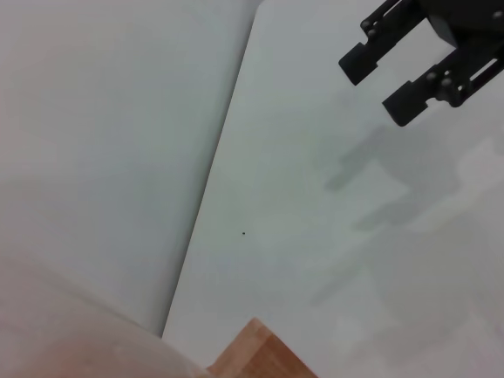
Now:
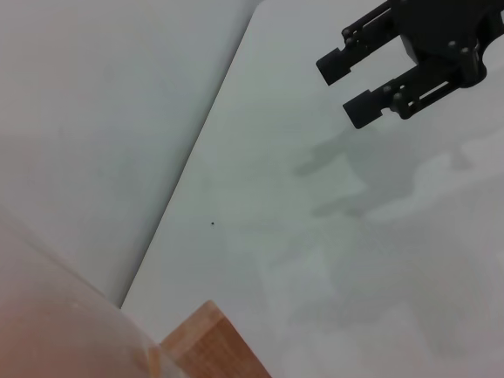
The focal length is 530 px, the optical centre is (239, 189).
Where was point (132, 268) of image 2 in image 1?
[169, 291]
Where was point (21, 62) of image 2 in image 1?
[32, 100]
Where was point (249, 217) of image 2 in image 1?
[280, 225]
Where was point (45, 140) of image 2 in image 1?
[66, 175]
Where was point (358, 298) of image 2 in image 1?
[406, 294]
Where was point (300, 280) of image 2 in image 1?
[342, 283]
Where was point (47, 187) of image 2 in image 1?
[73, 221]
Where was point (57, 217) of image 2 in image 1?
[87, 250]
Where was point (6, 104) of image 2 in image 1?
[22, 144]
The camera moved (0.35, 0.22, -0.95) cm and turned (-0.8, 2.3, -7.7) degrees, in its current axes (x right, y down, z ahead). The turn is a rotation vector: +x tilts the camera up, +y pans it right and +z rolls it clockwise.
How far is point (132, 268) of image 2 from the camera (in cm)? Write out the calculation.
Same point in image 1: (169, 291)
Lens distortion: small
With the camera's turn undone = (169, 291) rotated by (0.8, -2.3, 7.7) degrees = (135, 272)
Disparity in y = 272 - 268 = 4 px, too small to triangulate
Depth by eye ~ 46.1 cm
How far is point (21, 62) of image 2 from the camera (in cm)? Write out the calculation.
Same point in image 1: (32, 100)
Lens distortion: small
With the camera's turn undone = (32, 100) rotated by (0.8, -2.3, 7.7) degrees = (21, 62)
Disparity in x = 21 - 21 = 0 px, too small to triangulate
Depth by eye ~ 36.6 cm
